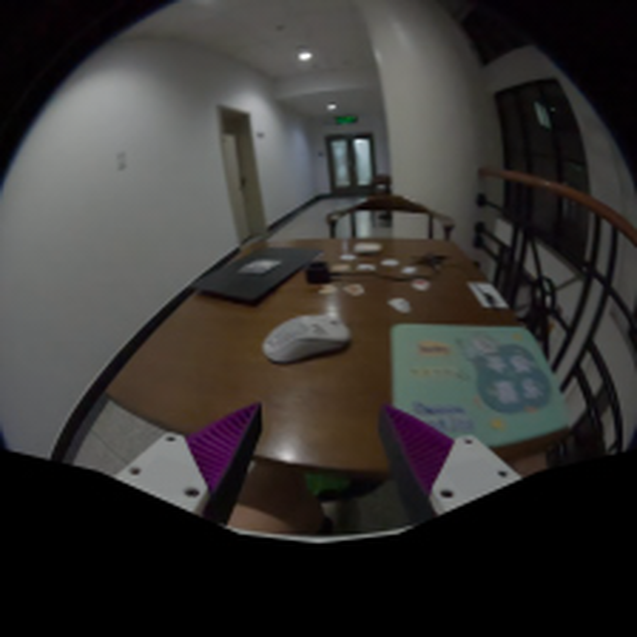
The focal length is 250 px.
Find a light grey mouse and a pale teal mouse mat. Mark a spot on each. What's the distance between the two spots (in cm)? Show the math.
Light grey mouse: at (302, 339), depth ~ 33.7 cm
Pale teal mouse mat: at (476, 376), depth ~ 26.8 cm
Gap across the image ~ 23.0 cm
Depth gap = 33.7 - 26.8 = 6.9 cm
Distance = sqrt(gap across the image**2 + depth gap**2) = sqrt(23.0**2 + 6.9**2) = 24.0 cm
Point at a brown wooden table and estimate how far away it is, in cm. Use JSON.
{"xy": [228, 356], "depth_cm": 35.7}
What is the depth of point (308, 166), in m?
5.668
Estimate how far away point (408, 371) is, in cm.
29.7
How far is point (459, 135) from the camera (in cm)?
86.3
